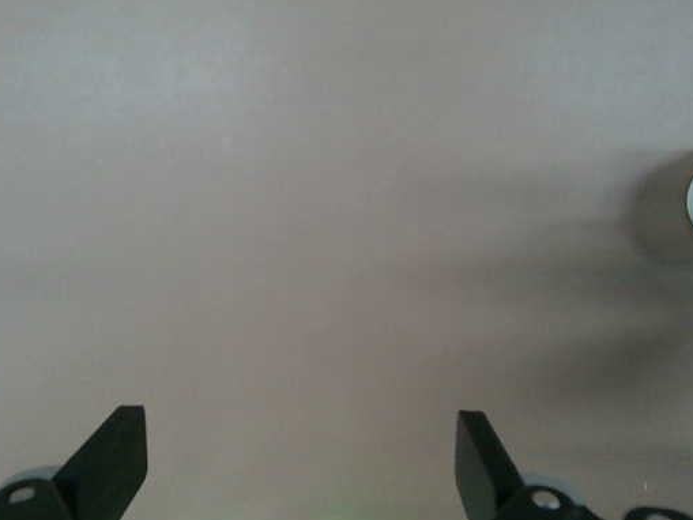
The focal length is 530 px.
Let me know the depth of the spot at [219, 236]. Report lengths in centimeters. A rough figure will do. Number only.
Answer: 60
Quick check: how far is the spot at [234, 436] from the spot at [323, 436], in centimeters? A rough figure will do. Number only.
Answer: 11
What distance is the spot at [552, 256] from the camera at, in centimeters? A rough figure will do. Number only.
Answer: 60
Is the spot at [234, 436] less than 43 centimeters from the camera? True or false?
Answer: False.
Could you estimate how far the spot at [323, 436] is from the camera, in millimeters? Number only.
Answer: 657
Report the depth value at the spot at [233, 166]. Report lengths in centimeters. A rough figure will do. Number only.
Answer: 58
